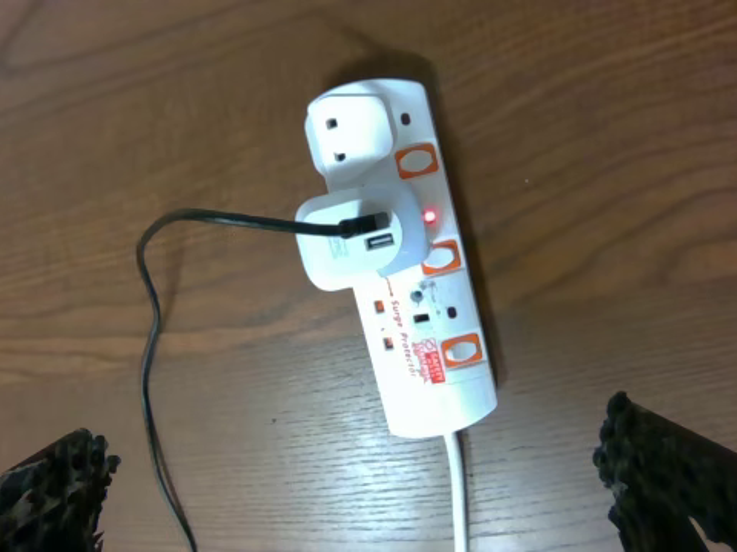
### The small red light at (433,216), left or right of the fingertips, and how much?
0.054m right.

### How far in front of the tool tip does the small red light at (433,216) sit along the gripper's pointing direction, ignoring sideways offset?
0.190m.

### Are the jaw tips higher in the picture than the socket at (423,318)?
No.

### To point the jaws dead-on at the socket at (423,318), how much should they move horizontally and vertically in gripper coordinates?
0.050m right / 0.069m down.

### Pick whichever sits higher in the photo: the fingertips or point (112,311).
Point (112,311).

